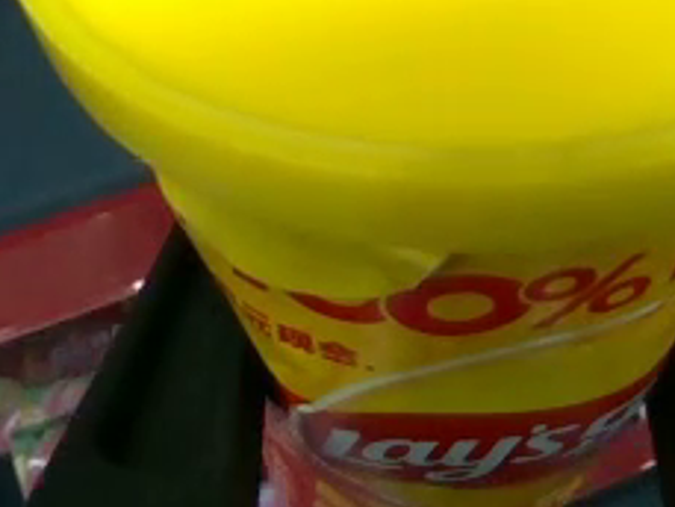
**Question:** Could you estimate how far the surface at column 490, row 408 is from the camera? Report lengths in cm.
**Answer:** 8 centimeters

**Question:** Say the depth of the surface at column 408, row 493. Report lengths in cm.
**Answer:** 10 centimeters

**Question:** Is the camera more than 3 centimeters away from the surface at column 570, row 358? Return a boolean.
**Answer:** true

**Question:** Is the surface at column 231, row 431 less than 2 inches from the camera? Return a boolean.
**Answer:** false

